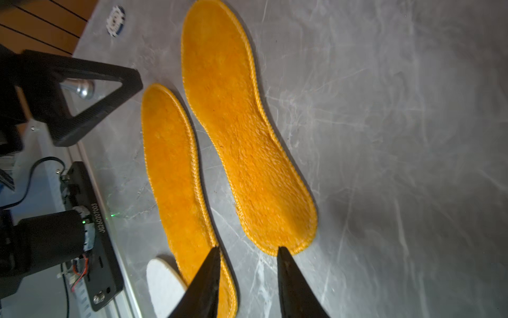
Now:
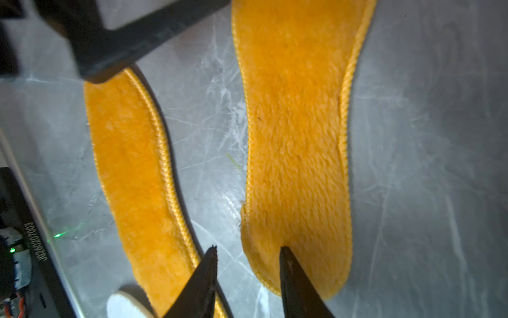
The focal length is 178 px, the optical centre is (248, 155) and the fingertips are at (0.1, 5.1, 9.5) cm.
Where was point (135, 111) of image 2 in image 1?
[176, 125]
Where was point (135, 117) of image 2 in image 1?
[176, 129]
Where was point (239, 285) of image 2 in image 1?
[243, 258]
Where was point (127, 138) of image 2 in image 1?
[169, 145]
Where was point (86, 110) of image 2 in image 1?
[141, 123]
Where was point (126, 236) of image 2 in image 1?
[164, 215]
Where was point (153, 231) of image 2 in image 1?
[183, 213]
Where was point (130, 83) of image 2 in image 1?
[173, 105]
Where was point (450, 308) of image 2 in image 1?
[396, 283]
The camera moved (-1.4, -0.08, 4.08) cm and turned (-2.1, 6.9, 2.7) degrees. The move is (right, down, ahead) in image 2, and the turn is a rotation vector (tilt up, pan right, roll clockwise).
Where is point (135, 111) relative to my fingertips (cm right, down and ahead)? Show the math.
In image 1: (176, 125)
Lens distortion: small
Without the rotation = (176, 125) rotated by (2.1, -6.9, -2.7) degrees = (147, 120)
Parallax in x = 147 - 135 = 12 px
Pixels from centre = 147 - 248 = -101 px
Depth = (focal length × move right - pixels from centre × move ahead) / parallax = (178 × (-1.4) - (-101) × 4.08) / 12 = (-249.2 - (-412.08)) / 12 = 162.88 / 12 = 13.6 cm
Right of the camera ≈ -8.6 cm
Down from the camera ≈ -3.1 cm
From the fingertips = (right, down, depth) - fingertips = (-8.6, -3.1, 13.6) - (0.1, 5.1, 9.5) = (-8.7, -8.2, 4.1) cm
Between the fingers? no
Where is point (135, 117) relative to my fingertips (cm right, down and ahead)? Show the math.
In image 1: (176, 129)
Lens distortion: small, but non-square pixels can throw off triangulation
Depth ≈ 13.7 cm
Right of the camera ≈ -8.7 cm
Down from the camera ≈ -2.7 cm
From the fingertips = (right, down, depth) - fingertips = (-8.7, -2.7, 13.7) - (0.1, 5.1, 9.5) = (-8.8, -7.8, 4.2) cm
Between the fingers? no
